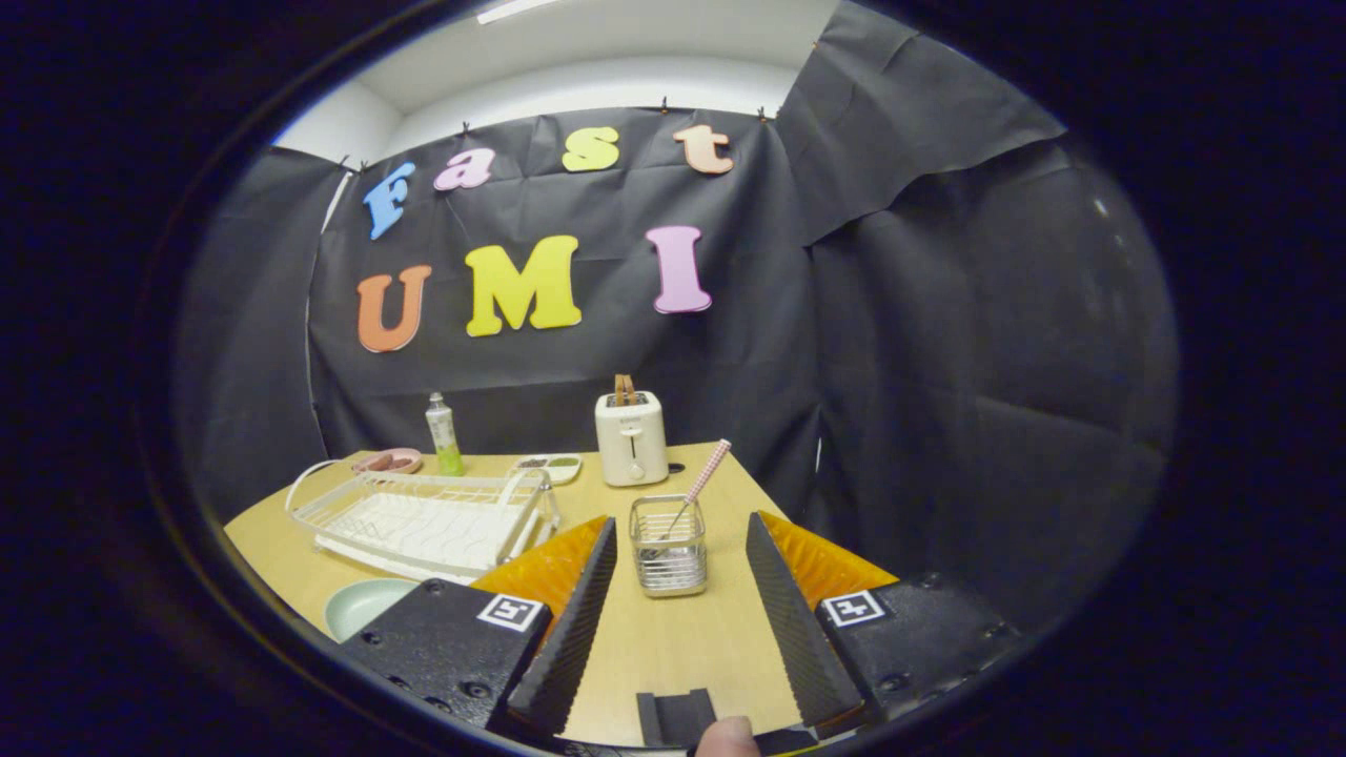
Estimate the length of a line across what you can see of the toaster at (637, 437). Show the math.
True size ~ 12.4 cm
Edge pixels: (598, 442), (664, 434)
Size in the image = sqrt((664 - 598)**2 + (442 - 434)**2) = 66 px
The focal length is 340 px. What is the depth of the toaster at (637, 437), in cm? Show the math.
Depth = focal length * true size / size in the image = 340 * 12.4 / 66 = 63.9 cm
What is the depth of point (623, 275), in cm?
92.5
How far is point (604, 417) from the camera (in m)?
0.59
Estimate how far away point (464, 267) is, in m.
0.80
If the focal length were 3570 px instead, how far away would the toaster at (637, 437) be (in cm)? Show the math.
Depth = focal length * true size / size in the image = 3570 * 12.4 / 66 = 670.7 cm
